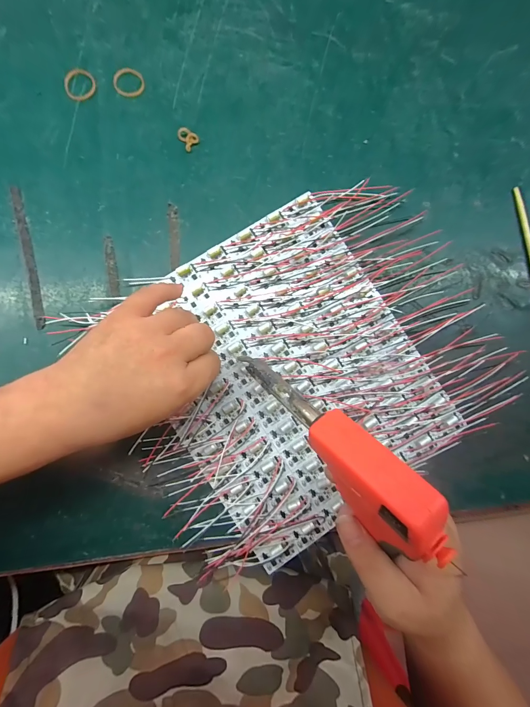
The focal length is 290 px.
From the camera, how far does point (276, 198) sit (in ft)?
1.032

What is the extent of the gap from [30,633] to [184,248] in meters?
0.325

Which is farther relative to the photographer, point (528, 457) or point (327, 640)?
point (528, 457)

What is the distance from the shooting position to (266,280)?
29.8 centimetres

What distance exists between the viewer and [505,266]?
31.6 centimetres

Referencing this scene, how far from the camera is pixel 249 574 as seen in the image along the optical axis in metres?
0.265

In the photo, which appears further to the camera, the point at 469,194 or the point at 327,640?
the point at 469,194

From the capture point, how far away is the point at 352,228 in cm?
30.8

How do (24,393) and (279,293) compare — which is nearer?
(24,393)

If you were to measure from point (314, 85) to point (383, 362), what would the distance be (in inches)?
12.10

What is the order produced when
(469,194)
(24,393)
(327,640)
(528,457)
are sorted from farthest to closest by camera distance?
(469,194)
(528,457)
(327,640)
(24,393)

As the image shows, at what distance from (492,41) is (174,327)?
492 millimetres

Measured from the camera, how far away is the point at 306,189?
31.8cm

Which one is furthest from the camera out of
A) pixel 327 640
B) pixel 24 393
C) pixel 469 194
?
pixel 469 194

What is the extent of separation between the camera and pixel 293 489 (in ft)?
0.908

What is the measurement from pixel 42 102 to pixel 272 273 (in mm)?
288

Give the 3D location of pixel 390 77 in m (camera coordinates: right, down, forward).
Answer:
(0.139, -0.304, 0.338)

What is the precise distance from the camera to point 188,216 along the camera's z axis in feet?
0.999

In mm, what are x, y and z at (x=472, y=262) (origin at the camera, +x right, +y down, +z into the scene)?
(224, -97, 317)

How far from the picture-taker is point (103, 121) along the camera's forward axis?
1.024ft

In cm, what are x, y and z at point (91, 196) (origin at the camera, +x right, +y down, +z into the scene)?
(-17.0, -15.3, 30.1)

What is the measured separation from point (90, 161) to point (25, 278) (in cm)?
13.2

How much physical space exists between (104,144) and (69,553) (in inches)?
15.41
